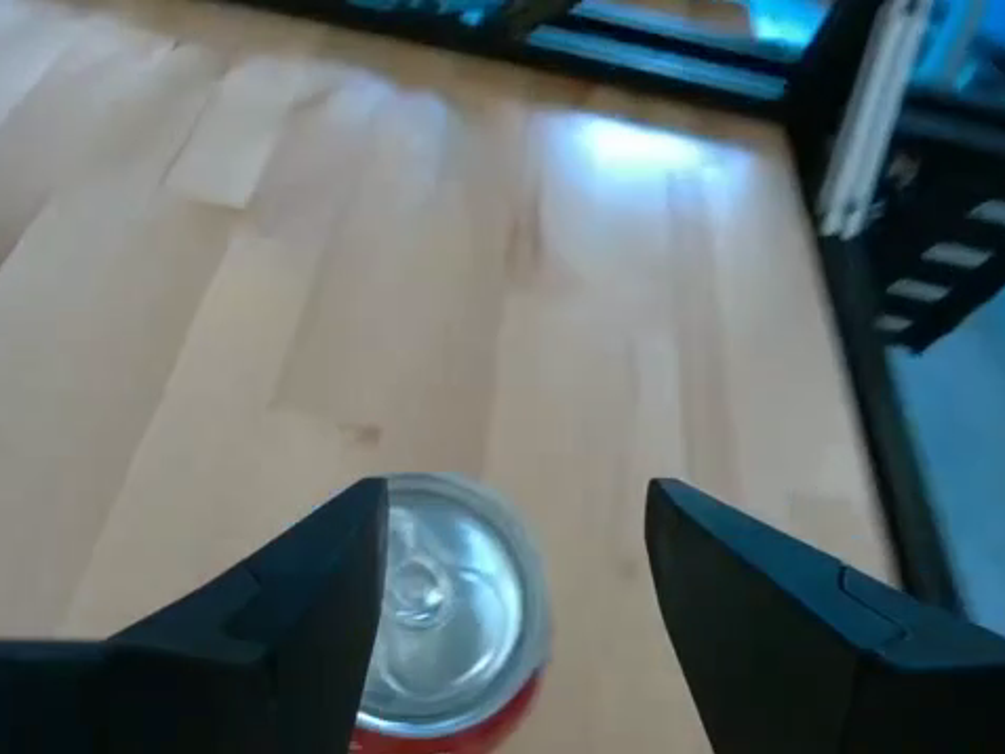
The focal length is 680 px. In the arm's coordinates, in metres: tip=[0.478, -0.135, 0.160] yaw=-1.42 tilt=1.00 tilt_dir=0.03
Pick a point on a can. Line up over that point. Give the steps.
Can: at (462, 632)
Spot straight below the gripper: (467, 591)
Offset right in the image: about 0.000 m
Offset up in the image: about -0.008 m
Image right, in the arm's axes = (cos(yaw), sin(yaw)) = (cos(-1.42), sin(-1.42)) = (0.150, -0.989)
Image up, in the arm's axes = (-sin(yaw), cos(yaw)) = (0.989, 0.150)
Move = offset right * image right + offset up * image up = 0.000 * (0.150, -0.989) + (-0.008) * (0.989, 0.150) = (-0.008, -0.001) m
New position = tip + move = (0.478, -0.135) + (-0.008, -0.001) = (0.470, -0.136) m
Length of the move = sqrt((-0.008)^2 + (-0.001)^2) = 0.008 m
Lined up to begin with (within 0.02 m)? 0.008 < 0.02, so yes
